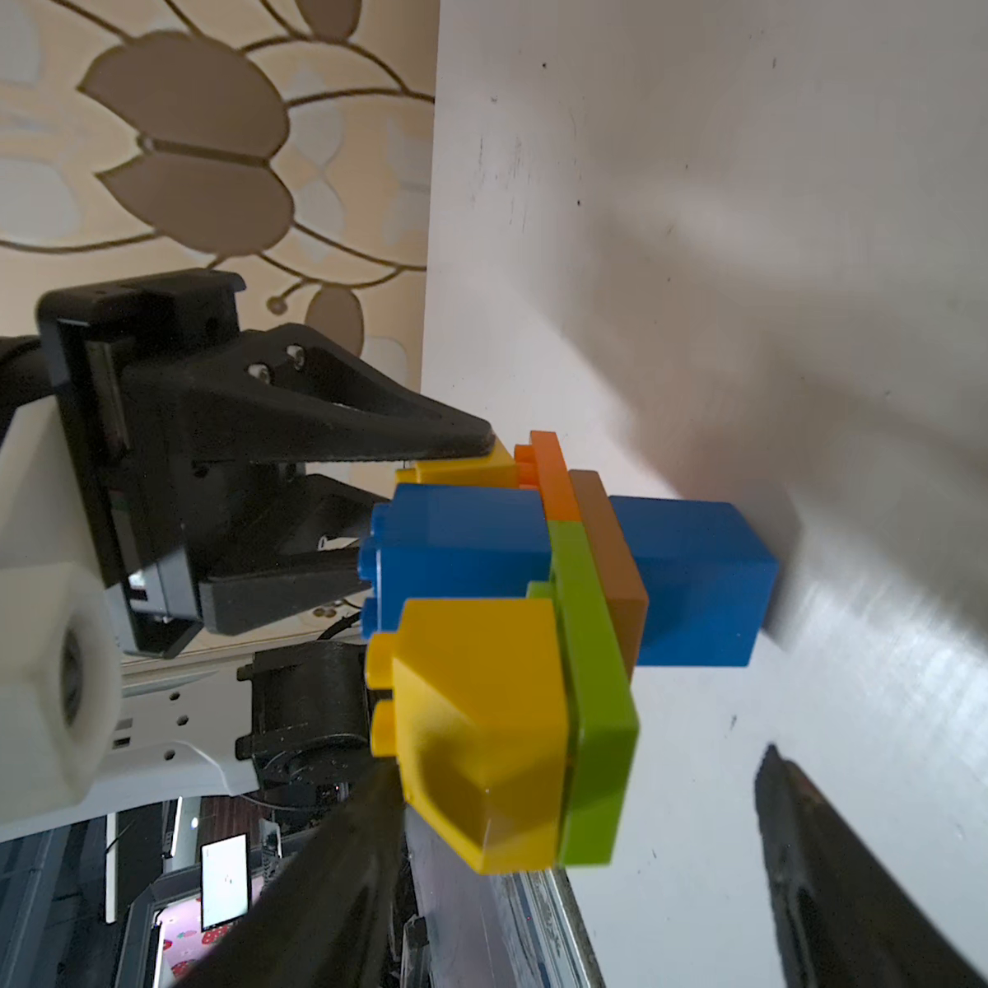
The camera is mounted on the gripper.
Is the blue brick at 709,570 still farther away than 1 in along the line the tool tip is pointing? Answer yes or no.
Yes

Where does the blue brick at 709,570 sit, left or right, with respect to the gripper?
To line up with the blue brick at 709,570, the gripper must shift right.

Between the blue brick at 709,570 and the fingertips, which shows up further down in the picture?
The fingertips are further down in the picture.

